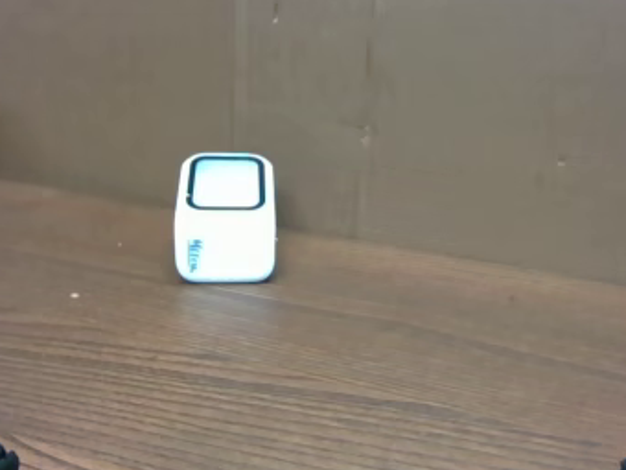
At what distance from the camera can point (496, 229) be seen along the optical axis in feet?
1.990

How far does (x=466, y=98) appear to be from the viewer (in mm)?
571

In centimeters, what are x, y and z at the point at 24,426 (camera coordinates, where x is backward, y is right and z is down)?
(-36.8, -17.7, 11.8)

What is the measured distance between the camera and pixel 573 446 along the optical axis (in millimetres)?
366

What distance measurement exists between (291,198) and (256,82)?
0.129 m

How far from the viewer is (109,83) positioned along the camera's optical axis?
2.295 ft

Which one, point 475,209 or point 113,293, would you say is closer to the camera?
point 113,293

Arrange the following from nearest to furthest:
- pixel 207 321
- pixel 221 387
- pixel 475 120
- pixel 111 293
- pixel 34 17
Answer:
pixel 221 387, pixel 207 321, pixel 111 293, pixel 475 120, pixel 34 17

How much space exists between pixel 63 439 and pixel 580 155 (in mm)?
489

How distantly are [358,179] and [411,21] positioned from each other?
16.5cm

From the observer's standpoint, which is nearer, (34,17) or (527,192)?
(527,192)

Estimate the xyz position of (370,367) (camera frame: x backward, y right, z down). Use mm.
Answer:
(-438, 43, 98)

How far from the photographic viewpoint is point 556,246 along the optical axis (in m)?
0.591

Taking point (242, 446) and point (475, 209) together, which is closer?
point (242, 446)

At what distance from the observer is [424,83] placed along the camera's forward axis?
0.580 m

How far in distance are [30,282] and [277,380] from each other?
0.261 metres

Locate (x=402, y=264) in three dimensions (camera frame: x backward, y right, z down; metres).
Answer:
(-0.605, 0.091, 0.030)

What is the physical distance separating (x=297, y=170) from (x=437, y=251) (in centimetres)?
17.5

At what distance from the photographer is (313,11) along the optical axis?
0.592 metres

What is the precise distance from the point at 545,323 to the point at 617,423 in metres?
0.128

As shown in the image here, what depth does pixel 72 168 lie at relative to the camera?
2.497 feet

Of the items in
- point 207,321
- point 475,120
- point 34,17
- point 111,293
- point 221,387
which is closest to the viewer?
point 221,387

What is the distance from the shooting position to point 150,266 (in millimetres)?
577
